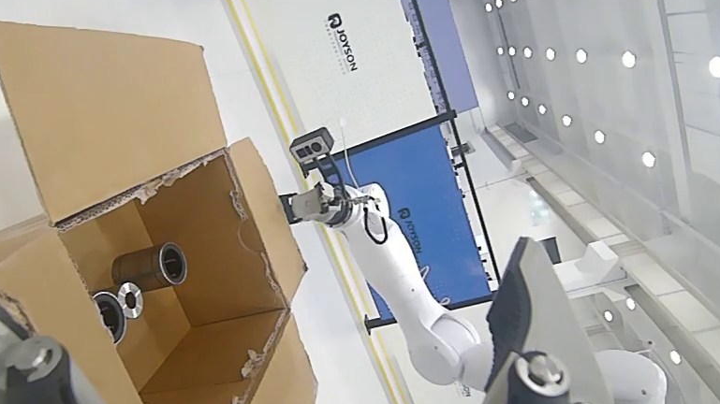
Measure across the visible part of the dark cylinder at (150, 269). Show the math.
True span ≈ 8.4 cm
Endpoints: (114, 279), (185, 260)
Span in the image = sqrt((185 - 114)^2 + (279 - 260)^2) = 73 px
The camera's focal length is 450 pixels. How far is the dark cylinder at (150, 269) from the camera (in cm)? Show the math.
Distance from the camera = focal length * true span / span in the image = 450 * 8.4 / 73 = 51.8 cm
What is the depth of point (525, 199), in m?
6.902
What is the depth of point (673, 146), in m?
5.506
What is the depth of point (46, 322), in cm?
26.0
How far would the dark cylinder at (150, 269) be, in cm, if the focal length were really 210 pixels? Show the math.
Distance from the camera = focal length * true span / span in the image = 210 * 8.4 / 73 = 24.2 cm
